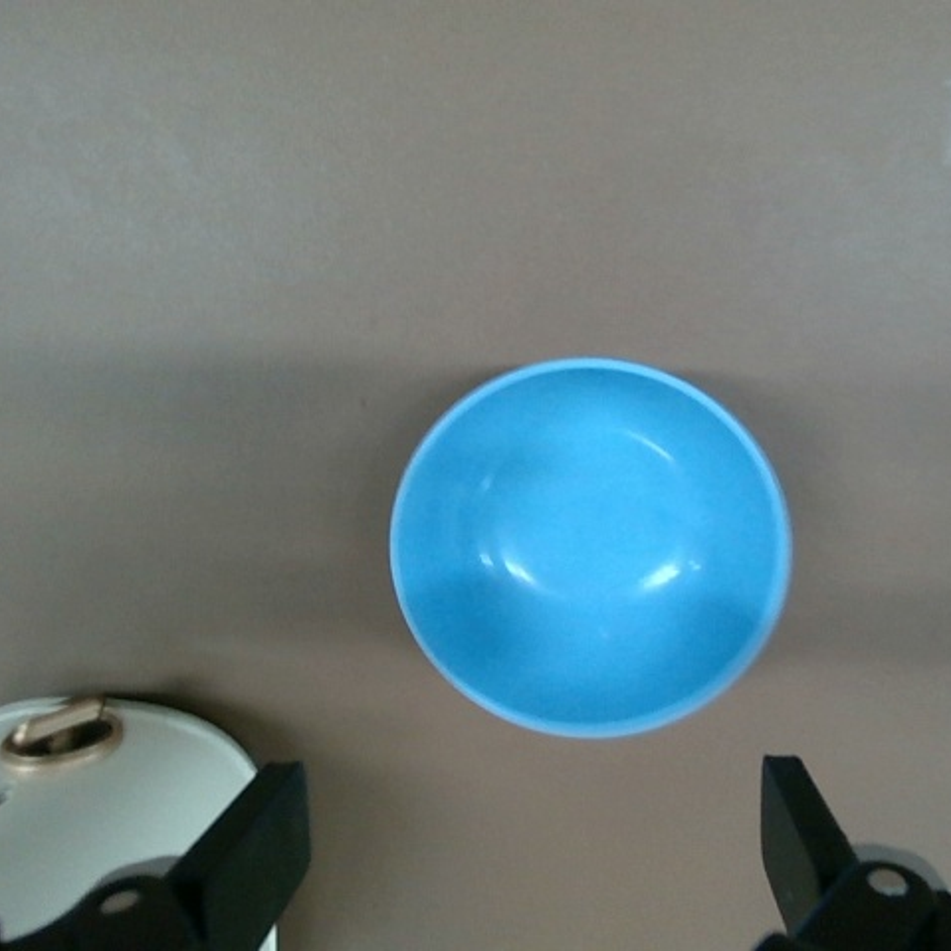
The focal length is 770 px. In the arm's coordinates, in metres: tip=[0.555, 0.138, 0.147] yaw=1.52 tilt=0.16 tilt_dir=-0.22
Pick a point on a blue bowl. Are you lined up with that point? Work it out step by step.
Blue bowl: pixel (591, 533)
Going straight down, the gripper lands at: (570, 549)
Offset right in the image ≈ 0.009 m
Offset up in the image ≈ 0.006 m
Image right, in the arm's axes = (cos(yaw), sin(yaw)) = (cos(1.52), sin(1.52)) = (0.051, 0.999)
Image up, in the arm's axes = (-sin(yaw), cos(yaw)) = (-0.999, 0.051)
Move = offset right × image right + offset up × image up = 0.009 × (0.051, 0.999) + 0.006 × (-0.999, 0.051) = (-0.006, 0.009) m
Goal = tip + move = (0.555, 0.138) + (-0.006, 0.009) = (0.549, 0.147) m
Distance to move = √((-0.006)² + 0.009²) = 0.011 m
Lined up (within 0.02 m)? 0.011 < 0.02, so yes
